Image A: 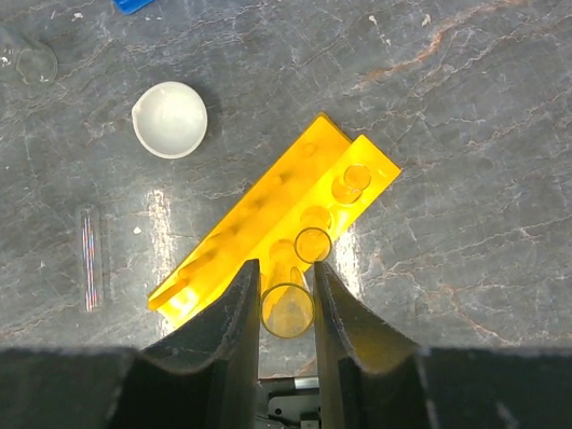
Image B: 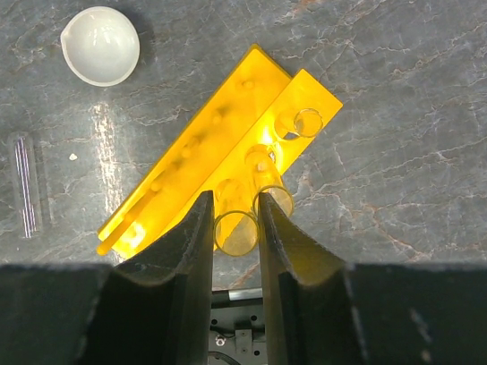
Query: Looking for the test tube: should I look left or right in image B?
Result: left
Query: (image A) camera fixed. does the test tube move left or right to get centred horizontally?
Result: right
